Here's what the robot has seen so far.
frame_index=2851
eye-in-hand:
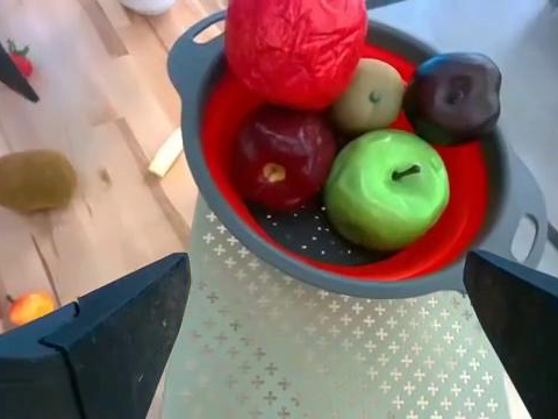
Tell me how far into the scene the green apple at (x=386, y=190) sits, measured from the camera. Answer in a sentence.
The green apple at (x=386, y=190) has a depth from the camera of 8.5 inches.

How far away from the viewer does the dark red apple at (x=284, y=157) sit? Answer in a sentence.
The dark red apple at (x=284, y=157) appears at a camera distance of 8.5 inches.

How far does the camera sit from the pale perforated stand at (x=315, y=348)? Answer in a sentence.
The camera sees the pale perforated stand at (x=315, y=348) at a depth of 9.3 inches.

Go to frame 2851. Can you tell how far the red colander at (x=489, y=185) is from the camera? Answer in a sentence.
Measured from the camera, the red colander at (x=489, y=185) is 9.0 inches away.

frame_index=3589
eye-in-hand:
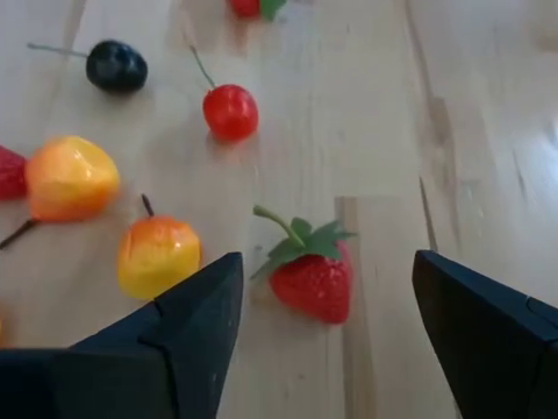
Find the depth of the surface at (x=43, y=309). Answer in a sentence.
From where the picture was taken, the surface at (x=43, y=309) is about 5.7 inches away.

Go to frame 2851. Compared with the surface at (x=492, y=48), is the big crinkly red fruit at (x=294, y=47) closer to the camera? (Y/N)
Y

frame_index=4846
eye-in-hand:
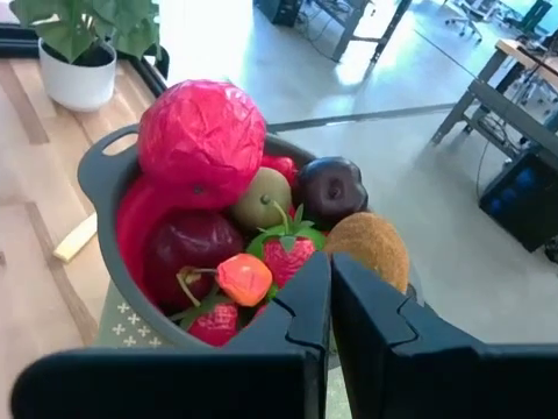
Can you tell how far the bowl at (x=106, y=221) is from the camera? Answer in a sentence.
The camera is separated from the bowl at (x=106, y=221) by 8.5 inches.

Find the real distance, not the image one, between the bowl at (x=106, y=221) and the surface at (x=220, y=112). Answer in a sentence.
The distance separating the bowl at (x=106, y=221) and the surface at (x=220, y=112) is roughly 3.5 inches.

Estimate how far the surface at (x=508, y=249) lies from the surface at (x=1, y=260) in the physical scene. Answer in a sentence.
Measured in 3D, the distance from the surface at (x=1, y=260) to the surface at (x=508, y=249) is 101.2 inches.

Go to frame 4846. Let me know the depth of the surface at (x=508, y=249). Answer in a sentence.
The camera sees the surface at (x=508, y=249) at a depth of 90.3 inches.

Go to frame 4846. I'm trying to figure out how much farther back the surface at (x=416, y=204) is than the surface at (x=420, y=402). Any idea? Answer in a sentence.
Along the optical axis, the surface at (x=416, y=204) is offset behind the surface at (x=420, y=402) by 88.4 inches.

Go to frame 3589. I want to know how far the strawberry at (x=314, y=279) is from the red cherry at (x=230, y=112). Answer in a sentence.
Between the strawberry at (x=314, y=279) and the red cherry at (x=230, y=112), the distance is 3.2 inches.

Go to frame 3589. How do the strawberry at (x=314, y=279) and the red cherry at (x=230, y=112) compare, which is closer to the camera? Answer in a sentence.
Of the strawberry at (x=314, y=279) and the red cherry at (x=230, y=112), the one in front from the camera's view is the strawberry.

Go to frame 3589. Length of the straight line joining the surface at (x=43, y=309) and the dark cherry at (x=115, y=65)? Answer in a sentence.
The direct distance between the surface at (x=43, y=309) and the dark cherry at (x=115, y=65) works out to 4.1 inches.

